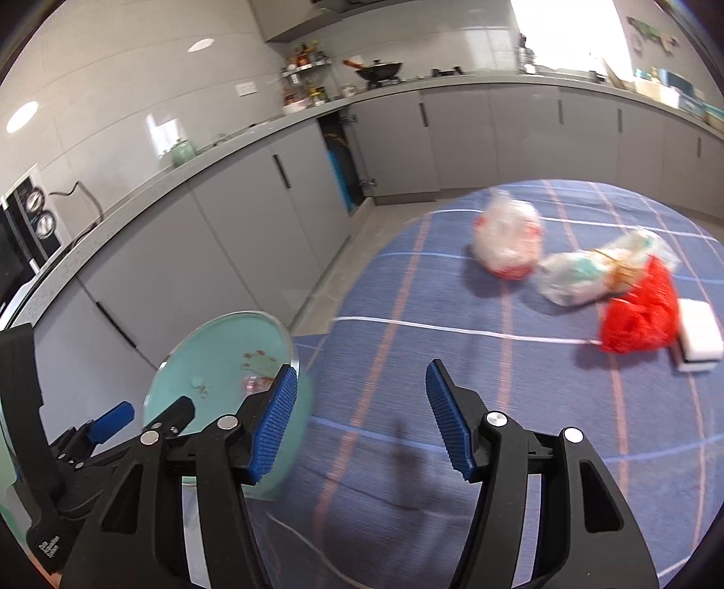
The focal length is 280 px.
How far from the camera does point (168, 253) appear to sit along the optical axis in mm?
593

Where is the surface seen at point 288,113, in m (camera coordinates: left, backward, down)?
(0.412, -1.373, -1.094)

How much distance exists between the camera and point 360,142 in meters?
1.564

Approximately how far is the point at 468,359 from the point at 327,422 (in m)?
0.105

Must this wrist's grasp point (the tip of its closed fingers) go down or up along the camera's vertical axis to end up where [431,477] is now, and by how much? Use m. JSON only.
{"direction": "down", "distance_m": 0.062}

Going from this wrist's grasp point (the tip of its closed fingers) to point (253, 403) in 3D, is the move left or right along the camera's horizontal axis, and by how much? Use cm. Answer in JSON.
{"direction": "left", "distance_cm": 3.7}

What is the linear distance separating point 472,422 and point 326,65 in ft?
7.966

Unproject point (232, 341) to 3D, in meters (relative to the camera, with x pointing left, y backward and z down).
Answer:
(0.171, -0.352, 0.060)

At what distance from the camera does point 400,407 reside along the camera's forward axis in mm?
165

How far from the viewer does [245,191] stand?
81.9cm

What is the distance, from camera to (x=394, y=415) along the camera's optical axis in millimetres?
162

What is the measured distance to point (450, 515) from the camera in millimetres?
106

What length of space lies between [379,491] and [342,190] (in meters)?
1.521

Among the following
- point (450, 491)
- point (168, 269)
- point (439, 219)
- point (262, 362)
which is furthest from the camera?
point (168, 269)

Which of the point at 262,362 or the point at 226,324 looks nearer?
the point at 226,324

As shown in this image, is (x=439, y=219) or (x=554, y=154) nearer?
(x=439, y=219)

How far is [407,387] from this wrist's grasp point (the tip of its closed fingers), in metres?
0.060

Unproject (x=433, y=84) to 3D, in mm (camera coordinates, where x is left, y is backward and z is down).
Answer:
(-414, -1163, -1161)

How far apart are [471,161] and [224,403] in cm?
168.0

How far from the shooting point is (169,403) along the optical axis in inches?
11.17

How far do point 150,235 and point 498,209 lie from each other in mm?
714

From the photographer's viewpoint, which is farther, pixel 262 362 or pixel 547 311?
pixel 262 362

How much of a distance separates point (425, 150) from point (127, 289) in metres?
1.613

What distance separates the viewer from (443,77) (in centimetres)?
111.3

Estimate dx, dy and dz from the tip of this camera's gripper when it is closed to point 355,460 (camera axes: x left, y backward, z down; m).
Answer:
(0.002, -0.015, 0.059)

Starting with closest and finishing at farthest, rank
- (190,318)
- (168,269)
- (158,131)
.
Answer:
(168,269), (190,318), (158,131)

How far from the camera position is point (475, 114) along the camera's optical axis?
1.207 metres
